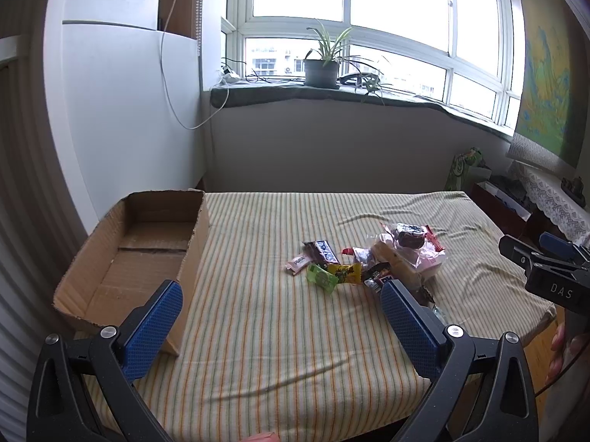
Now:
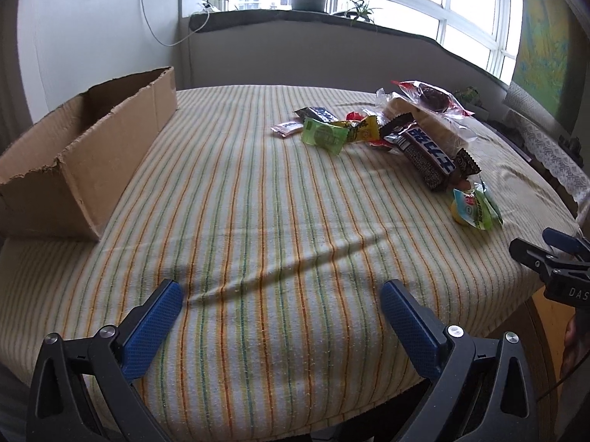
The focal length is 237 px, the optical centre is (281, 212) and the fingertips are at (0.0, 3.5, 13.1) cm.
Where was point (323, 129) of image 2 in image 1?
[321, 274]
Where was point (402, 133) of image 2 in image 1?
[377, 279]
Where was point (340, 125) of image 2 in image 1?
[334, 271]
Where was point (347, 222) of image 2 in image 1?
[326, 352]
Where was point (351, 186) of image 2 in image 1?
[334, 324]
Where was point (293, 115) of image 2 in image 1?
[302, 244]
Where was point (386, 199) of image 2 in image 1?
[356, 333]
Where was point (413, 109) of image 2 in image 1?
[391, 253]
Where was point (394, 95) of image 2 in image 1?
[380, 237]
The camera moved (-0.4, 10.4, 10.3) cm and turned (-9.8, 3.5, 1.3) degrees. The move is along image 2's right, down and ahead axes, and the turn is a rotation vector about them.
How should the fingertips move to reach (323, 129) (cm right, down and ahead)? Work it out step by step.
Match in image 1: (321, 274)
Lens distortion: too large to triangulate
Depth ≈ 20.6 cm
Right of the camera ≈ 3.8 cm
Down from the camera ≈ -7.7 cm
From the fingertips = (right, down, depth) - fingertips = (3.8, -7.7, 20.6) - (0.0, 3.5, 13.1) = (3.8, -11.2, 7.5) cm
Would the fingertips close on that exact spot? no
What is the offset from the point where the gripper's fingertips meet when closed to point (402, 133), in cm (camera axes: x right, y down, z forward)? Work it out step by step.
Match in image 1: (377, 279)
Lens distortion: too large to triangulate
Depth ≈ 18.1 cm
Right of the camera ≈ 10.7 cm
Down from the camera ≈ -7.1 cm
From the fingertips = (right, down, depth) - fingertips = (10.7, -7.1, 18.1) - (0.0, 3.5, 13.1) = (10.7, -10.6, 5.0) cm
Would the fingertips close on that exact spot? no
